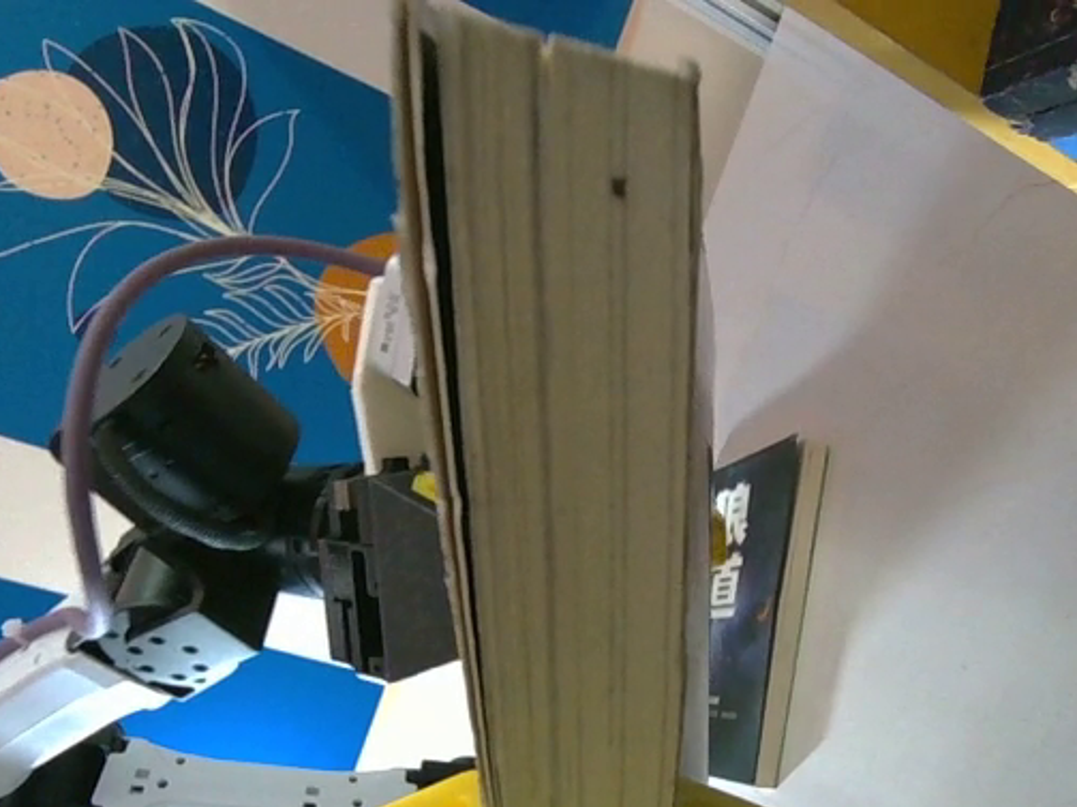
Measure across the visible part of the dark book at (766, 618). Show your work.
Actual span ≈ 21.0 cm
Endpoints: (763, 784), (771, 446)
Span in pixels = √((771 - 763)² + (784 - 446)²) = 338 px
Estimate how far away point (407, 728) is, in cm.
88.4
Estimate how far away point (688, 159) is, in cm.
5.5
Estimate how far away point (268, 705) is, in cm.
84.1
